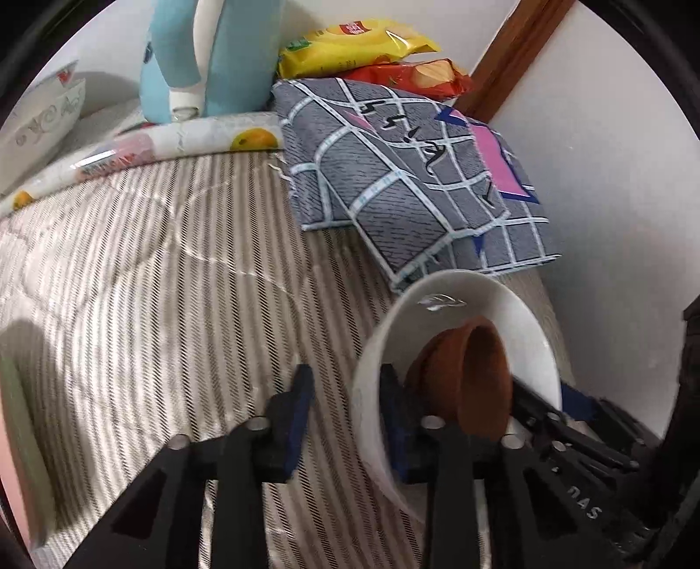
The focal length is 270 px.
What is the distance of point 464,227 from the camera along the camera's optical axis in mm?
145

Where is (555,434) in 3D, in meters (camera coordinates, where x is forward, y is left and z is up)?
(0.087, -0.099, -0.062)

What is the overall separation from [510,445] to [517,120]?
19.59 inches

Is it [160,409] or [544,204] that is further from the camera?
[544,204]

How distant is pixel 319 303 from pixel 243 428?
0.096 metres

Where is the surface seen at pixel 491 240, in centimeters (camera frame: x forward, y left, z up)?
(21.3, -13.2, 5.8)

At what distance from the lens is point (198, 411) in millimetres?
110

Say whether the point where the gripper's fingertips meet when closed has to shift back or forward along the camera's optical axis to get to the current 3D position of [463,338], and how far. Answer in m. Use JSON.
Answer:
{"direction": "back", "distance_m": 0.026}

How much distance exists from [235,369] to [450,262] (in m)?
0.164

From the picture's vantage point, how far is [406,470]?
62mm

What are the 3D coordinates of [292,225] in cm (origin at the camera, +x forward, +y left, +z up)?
(17.2, 3.6, 5.3)

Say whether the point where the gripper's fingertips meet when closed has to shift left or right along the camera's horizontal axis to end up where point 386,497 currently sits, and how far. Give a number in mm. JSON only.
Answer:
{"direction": "right", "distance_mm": 22}

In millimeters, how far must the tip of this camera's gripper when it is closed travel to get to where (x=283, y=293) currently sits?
57

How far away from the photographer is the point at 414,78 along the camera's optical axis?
0.183m

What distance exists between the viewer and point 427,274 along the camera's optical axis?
0.174 m

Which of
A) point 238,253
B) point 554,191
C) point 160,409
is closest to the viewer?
point 160,409

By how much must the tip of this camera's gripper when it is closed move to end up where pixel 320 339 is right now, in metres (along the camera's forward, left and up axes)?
(0.015, 0.014, 0.016)

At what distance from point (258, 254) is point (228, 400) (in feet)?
0.284

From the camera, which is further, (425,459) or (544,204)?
(544,204)

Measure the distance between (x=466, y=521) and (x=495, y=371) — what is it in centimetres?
9.7

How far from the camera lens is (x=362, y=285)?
16.9 cm

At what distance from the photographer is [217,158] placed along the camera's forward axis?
17.7cm

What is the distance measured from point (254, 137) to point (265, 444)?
20.5 centimetres

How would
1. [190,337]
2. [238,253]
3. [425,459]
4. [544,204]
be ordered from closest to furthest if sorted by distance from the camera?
1. [425,459]
2. [190,337]
3. [238,253]
4. [544,204]

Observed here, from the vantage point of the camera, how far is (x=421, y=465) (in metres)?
0.062

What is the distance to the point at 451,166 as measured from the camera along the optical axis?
196 mm

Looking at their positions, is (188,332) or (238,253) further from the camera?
(238,253)
